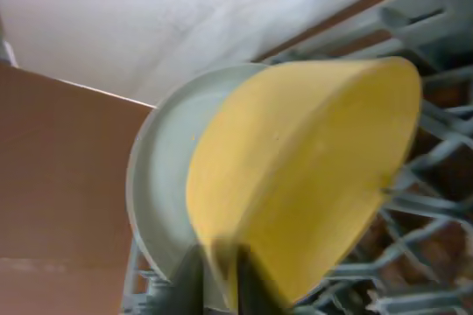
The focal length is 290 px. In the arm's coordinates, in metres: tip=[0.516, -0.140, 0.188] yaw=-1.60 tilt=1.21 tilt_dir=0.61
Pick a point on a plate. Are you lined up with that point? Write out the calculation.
Plate: at (162, 185)
Going straight down, the gripper lands at: (448, 268)
Error right in the picture ≈ -0.109 m
Error up in the picture ≈ 0.056 m
Picture right, in the arm's axes = (cos(yaw), sin(yaw)) = (cos(-1.60), sin(-1.60)) = (-0.029, -1.000)
Picture up, in the arm's axes = (-sin(yaw), cos(yaw)) = (1.000, -0.029)
Move = error right * picture right + error up * picture up = -0.109 * (-0.029, -1.000) + 0.056 * (1.000, -0.029) = (0.059, 0.107) m
Target = tip + move = (0.516, -0.140) + (0.059, 0.107) = (0.575, -0.033) m
Length of the move = sqrt(0.059^2 + 0.107^2) = 0.122 m
Lined up (within 0.02 m)? 0.122 >= 0.02, so no
